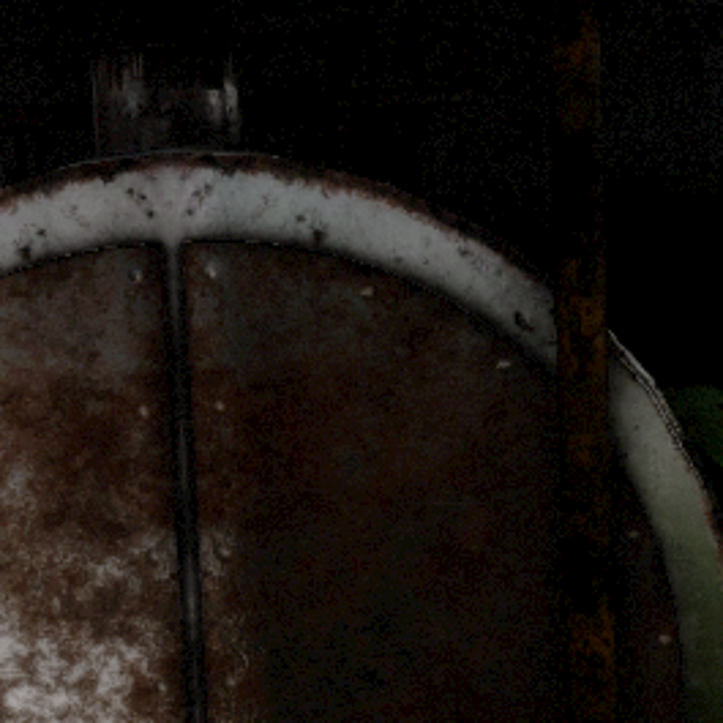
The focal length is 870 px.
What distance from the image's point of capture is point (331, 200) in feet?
9.01

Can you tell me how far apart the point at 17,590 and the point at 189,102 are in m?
2.01

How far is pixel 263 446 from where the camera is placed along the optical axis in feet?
9.40

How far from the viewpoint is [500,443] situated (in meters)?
3.02

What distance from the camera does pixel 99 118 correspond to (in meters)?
3.66

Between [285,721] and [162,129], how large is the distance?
223 centimetres

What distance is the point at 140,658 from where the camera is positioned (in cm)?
296

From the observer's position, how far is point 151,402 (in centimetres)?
275

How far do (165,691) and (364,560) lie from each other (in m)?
0.77

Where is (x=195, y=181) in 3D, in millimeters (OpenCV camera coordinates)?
(-524, -562, 2641)

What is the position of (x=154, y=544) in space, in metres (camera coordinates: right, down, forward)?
(-0.68, 0.56, 2.88)

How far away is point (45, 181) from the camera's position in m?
2.55

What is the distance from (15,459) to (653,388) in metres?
2.06

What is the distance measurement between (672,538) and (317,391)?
1.26 m

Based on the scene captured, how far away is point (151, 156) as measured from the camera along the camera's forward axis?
2.61m

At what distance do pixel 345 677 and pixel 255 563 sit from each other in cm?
48

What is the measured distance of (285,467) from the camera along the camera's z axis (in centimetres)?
290

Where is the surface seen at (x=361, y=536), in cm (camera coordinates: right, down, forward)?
(-3, 52, 301)
